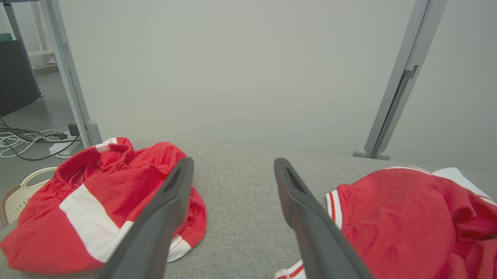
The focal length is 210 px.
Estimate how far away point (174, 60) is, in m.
0.620
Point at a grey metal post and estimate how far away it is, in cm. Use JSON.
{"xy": [13, 25], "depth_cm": 132.6}
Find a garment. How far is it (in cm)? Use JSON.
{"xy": [79, 215], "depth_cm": 19.8}
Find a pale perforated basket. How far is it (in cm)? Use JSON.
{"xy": [15, 198], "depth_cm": 57.1}
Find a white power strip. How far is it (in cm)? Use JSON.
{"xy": [58, 146], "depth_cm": 102.4}
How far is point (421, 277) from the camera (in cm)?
15.8
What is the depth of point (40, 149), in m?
1.015
